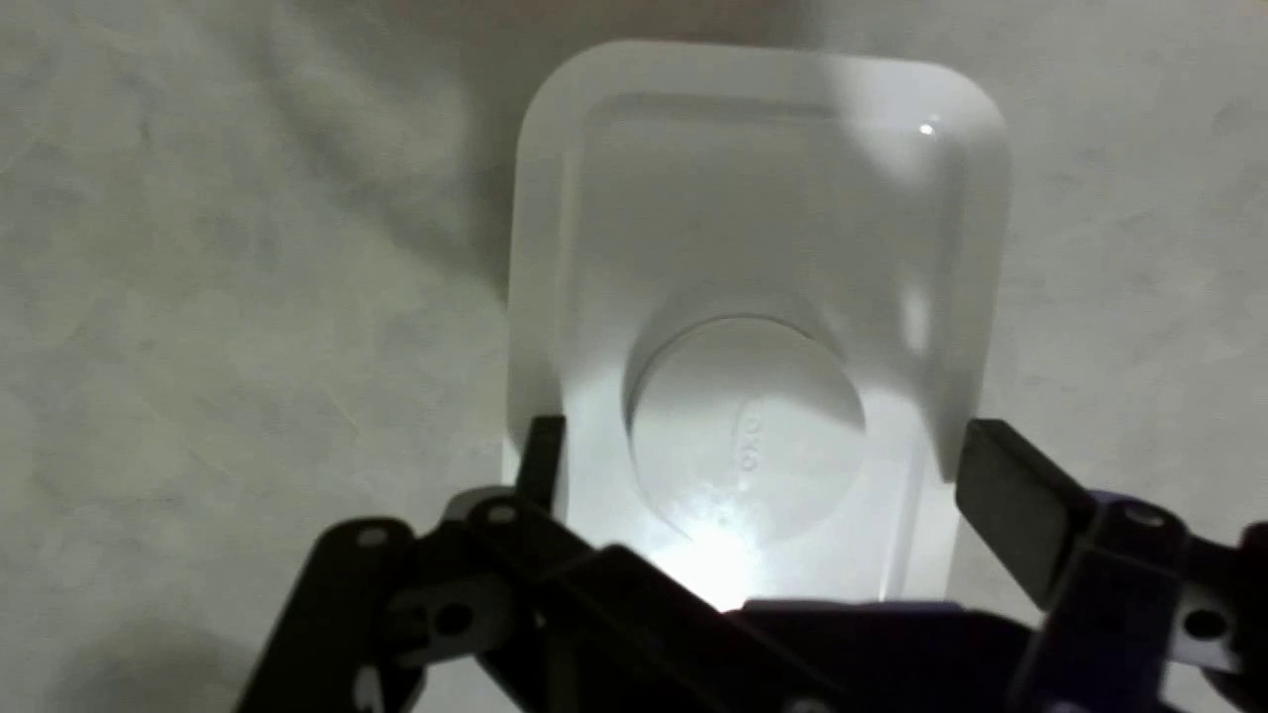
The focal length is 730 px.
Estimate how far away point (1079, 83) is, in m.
0.309
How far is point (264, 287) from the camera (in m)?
0.320
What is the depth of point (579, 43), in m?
0.301
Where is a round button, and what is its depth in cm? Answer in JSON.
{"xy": [746, 414], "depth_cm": 16.0}
